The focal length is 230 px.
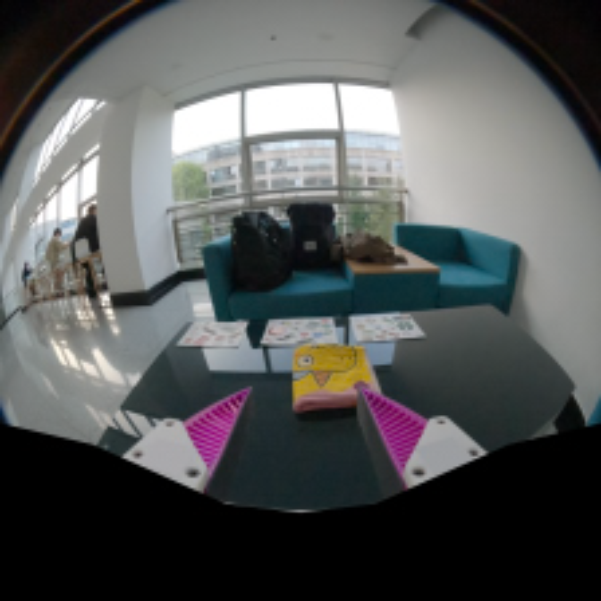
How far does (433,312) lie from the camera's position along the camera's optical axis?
732 mm

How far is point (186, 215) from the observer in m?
2.88

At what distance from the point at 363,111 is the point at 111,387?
399.5cm

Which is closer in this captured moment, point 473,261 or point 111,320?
point 473,261

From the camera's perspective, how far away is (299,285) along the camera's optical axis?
46.36 inches

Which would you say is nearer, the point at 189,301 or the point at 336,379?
the point at 336,379

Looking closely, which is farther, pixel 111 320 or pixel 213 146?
pixel 213 146

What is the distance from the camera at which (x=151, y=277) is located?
246.1cm

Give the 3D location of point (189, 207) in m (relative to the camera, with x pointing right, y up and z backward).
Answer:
(-1.566, 1.286, -2.843)

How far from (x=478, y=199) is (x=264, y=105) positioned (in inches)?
113.93

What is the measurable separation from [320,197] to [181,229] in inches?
78.68

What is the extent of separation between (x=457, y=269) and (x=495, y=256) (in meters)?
0.31

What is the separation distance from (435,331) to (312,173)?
9.134ft

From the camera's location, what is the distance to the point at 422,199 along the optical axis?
2.23m

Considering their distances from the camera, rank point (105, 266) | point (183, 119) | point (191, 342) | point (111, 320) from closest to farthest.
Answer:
point (191, 342) < point (111, 320) < point (105, 266) < point (183, 119)

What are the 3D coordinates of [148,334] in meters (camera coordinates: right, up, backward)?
(-1.351, -0.304, -1.751)

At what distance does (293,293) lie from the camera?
1.09 meters

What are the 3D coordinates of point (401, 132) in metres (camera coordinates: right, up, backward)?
(1.331, 2.221, -2.299)

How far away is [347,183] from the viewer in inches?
108.25

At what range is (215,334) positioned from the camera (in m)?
0.70

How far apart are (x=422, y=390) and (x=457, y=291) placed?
865mm

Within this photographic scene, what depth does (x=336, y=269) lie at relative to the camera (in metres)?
1.39

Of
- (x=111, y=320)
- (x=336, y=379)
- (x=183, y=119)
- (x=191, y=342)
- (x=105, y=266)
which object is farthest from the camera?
(x=183, y=119)
